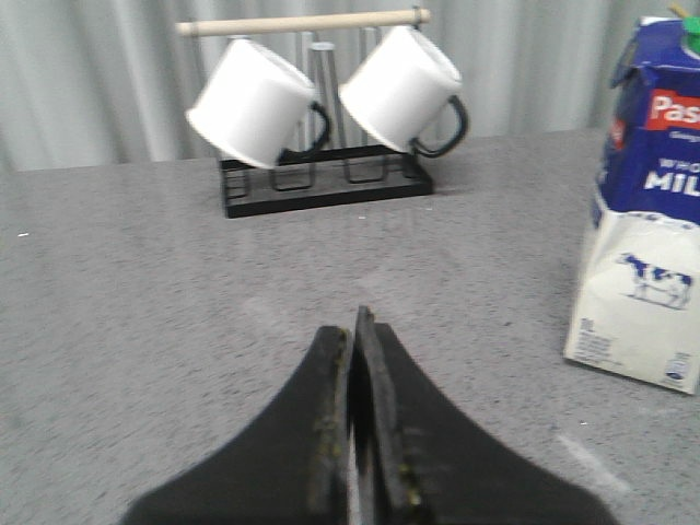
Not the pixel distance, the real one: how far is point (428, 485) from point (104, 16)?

69.9 cm

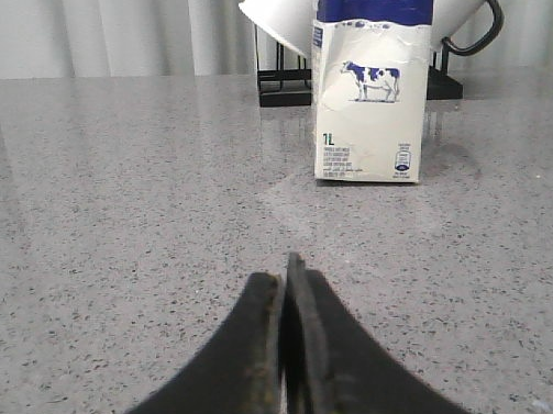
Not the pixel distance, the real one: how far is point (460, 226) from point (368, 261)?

7.1 cm

